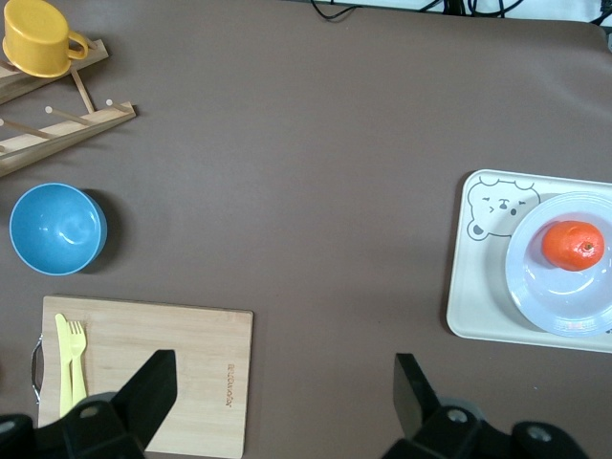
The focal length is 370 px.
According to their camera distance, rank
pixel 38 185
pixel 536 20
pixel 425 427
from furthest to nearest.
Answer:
pixel 536 20 > pixel 38 185 > pixel 425 427

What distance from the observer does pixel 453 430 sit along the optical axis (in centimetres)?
10.0

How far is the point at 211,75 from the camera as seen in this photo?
1.898ft

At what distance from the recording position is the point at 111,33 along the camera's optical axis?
22.68 inches

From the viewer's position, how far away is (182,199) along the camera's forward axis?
1.927ft

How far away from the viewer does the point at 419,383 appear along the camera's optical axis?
12.4 cm

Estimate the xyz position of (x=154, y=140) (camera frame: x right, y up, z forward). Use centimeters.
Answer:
(-24.4, 14.8, 58.3)

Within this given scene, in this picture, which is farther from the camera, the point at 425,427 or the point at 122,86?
the point at 122,86

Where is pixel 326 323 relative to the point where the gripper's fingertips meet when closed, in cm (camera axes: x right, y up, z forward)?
(3.9, -8.2, 43.1)

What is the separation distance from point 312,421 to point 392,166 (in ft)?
1.41

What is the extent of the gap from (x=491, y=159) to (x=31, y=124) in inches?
28.86

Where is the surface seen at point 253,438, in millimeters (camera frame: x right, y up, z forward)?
(-90, -335, 601)

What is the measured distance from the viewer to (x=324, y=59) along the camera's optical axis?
0.58 metres

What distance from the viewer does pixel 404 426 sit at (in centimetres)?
13.2

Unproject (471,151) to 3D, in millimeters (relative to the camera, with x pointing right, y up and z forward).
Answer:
(258, 130, 584)

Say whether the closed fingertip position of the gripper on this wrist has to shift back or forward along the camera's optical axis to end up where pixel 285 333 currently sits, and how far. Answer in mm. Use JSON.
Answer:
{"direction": "forward", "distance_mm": 431}

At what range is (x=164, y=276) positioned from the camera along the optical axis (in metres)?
0.59

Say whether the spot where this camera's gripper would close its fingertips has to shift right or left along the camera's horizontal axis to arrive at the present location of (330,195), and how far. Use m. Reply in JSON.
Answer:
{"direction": "right", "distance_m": 0.044}

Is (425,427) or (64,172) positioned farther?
(64,172)

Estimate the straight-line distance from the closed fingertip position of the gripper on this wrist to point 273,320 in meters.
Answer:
0.44

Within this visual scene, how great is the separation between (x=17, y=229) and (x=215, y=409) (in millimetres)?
403

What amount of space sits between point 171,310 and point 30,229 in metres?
0.24

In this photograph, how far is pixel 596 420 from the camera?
23.51 inches

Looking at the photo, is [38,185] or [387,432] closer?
[38,185]

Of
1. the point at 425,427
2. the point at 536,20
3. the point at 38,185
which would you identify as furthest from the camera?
the point at 536,20

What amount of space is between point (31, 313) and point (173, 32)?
0.50 m

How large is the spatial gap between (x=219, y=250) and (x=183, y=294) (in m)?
0.09
